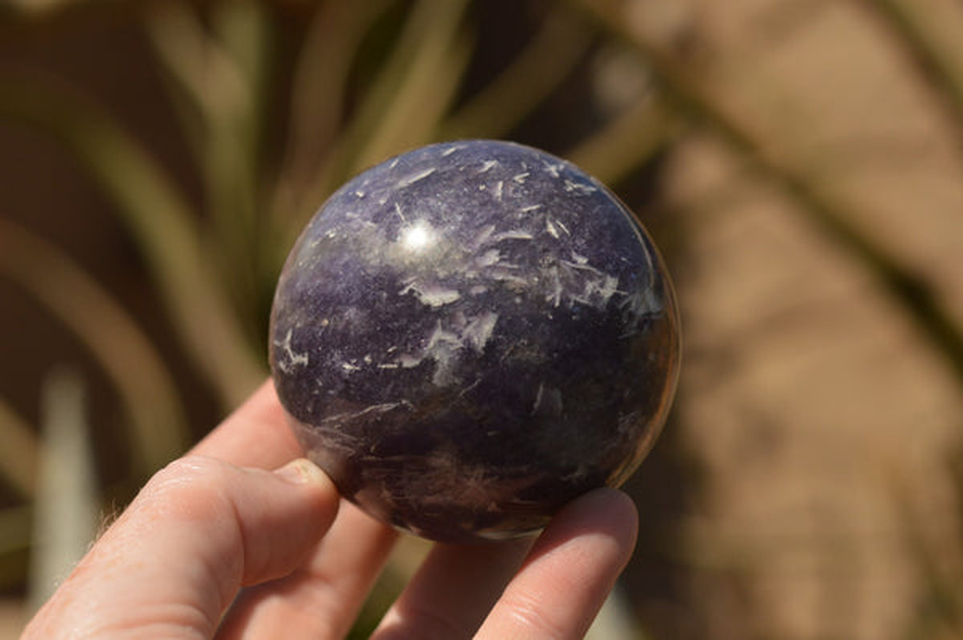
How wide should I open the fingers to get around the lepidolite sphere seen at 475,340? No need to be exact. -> 0.07 m
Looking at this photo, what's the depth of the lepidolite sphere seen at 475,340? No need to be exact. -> 0.23 m
